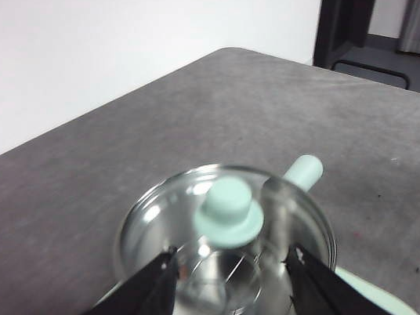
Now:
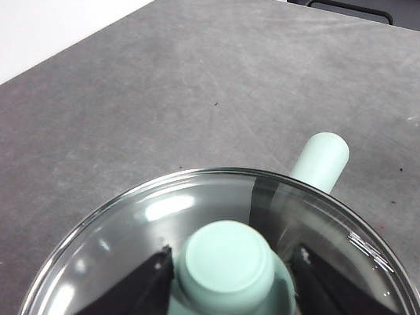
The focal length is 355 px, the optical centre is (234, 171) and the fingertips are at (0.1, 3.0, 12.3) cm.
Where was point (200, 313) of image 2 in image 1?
[215, 217]
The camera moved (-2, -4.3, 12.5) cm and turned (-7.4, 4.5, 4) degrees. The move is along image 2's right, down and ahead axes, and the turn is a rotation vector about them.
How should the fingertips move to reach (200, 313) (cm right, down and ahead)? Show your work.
Same point in image 1: (215, 217)
Lens distortion: small
Without the rotation = (215, 217) rotated by (7.4, -4.5, -4) degrees = (189, 173)
Disparity in y = 173 - 313 = -140 px
Pixels from centre = 173 - 171 = 2 px
Depth = (focal length × move down - pixels from centre × move ahead) / disparity = (355 × (-4.3) - 2 × 12.5) / (-140) = (-1526.5 - 25) / (-140) = -1551.5 / (-140) = 11.1 cm
Right of the camera = (x - centre x) × depth / focal length = (200 - 234) × 11.1 / 355 = -1.1 cm
Down from the camera = (y - centre y) × depth / focal length = (313 - 171) × 11.1 / 355 = 4.4 cm
Offset = (right, down, depth) - fingertips = (-1.1, 4.4, 11.1) - (0.1, 3.0, 12.3) = (-1.2, 1.4, -1.2) cm
If I closed now, would that point be between the fingertips? yes
